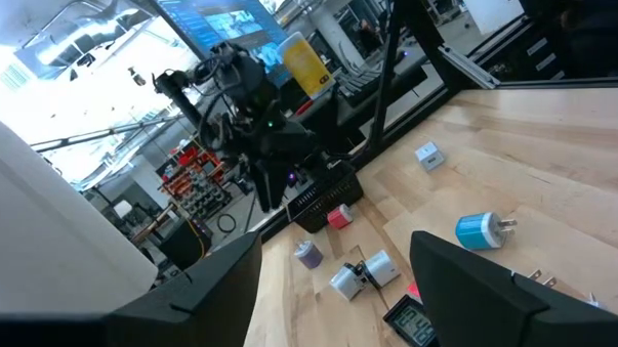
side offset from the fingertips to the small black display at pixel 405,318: right by 8 cm
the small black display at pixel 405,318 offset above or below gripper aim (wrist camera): down by 16 cm
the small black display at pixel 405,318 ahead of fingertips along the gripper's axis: 15 cm
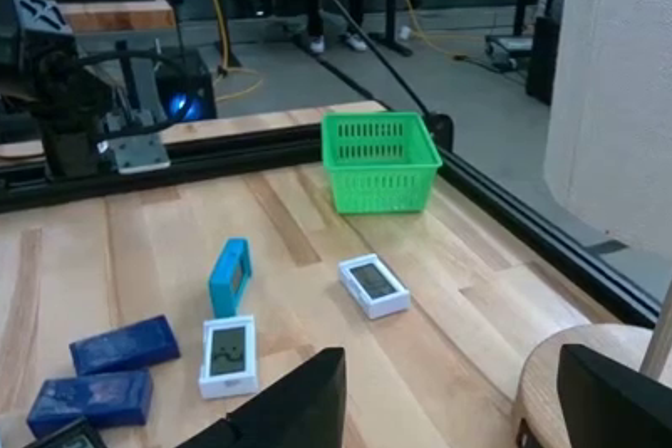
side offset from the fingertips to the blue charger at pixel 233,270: left by 15 cm
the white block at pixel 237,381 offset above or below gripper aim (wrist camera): down by 12 cm
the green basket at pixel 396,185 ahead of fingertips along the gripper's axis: 44 cm
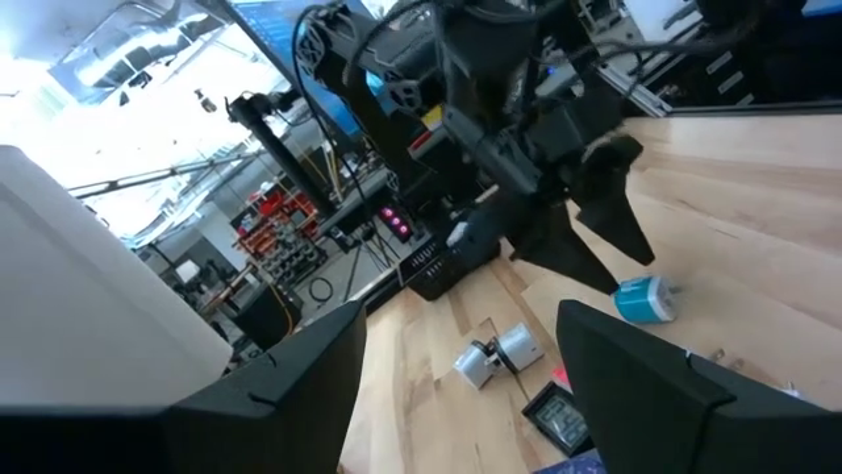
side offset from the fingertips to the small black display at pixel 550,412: right by 8 cm
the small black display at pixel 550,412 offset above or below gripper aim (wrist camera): down by 16 cm
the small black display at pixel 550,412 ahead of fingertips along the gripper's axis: 15 cm
